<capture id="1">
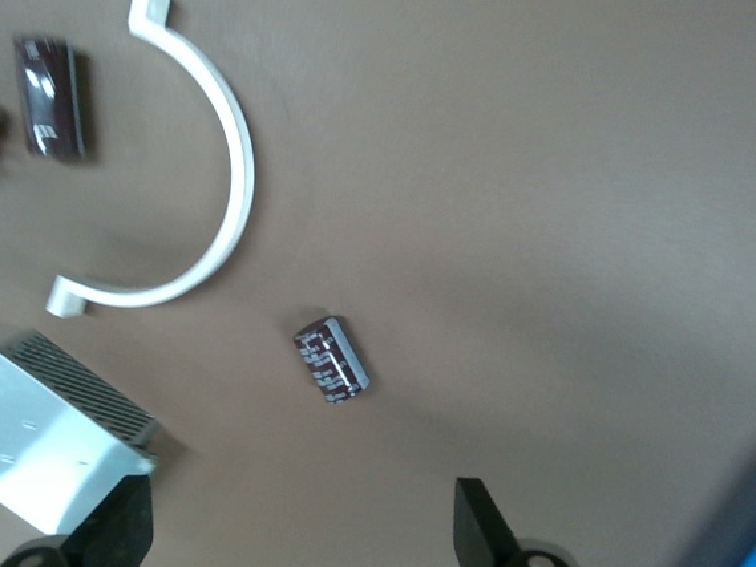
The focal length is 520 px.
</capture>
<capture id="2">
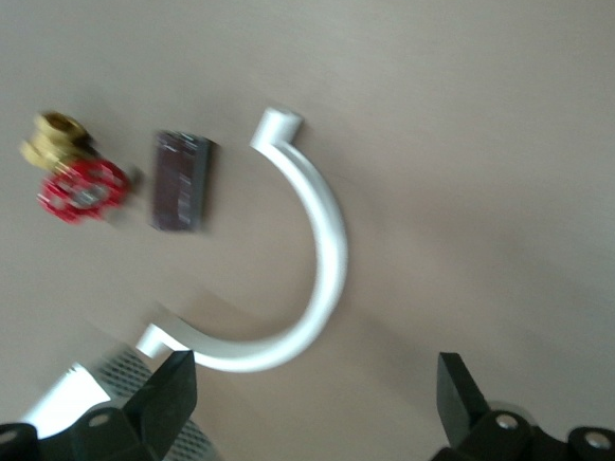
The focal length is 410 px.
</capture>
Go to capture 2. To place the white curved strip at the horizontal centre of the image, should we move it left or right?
Right.
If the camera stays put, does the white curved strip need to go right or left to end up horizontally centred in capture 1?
Right.
